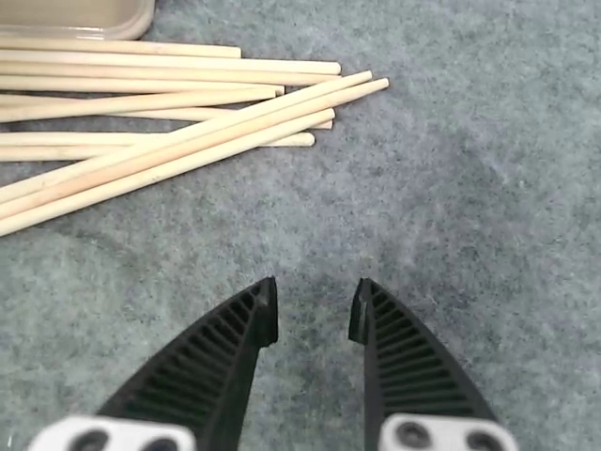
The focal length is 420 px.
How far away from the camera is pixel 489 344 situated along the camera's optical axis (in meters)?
0.157

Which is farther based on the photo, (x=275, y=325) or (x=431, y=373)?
(x=275, y=325)

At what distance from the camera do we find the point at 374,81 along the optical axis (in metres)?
0.185

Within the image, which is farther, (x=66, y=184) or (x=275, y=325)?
(x=66, y=184)

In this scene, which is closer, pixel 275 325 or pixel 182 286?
pixel 275 325

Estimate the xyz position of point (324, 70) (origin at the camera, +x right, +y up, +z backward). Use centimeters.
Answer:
(0.6, 6.7, -18.2)

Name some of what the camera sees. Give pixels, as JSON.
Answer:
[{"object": "basket", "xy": [76, 14]}]

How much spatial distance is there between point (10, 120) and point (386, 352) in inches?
6.48

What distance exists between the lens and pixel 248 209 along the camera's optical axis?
0.541ft

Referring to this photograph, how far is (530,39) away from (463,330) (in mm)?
143

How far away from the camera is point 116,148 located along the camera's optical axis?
165 mm

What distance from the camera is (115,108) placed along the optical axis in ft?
0.552

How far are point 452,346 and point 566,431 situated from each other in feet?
0.163

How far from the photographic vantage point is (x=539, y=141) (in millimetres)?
185

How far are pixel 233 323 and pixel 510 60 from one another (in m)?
0.175

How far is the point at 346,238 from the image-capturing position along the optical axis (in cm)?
16.5

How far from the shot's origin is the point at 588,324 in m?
0.163

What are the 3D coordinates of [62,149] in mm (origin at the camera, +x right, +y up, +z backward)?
(-95, 29, -163)
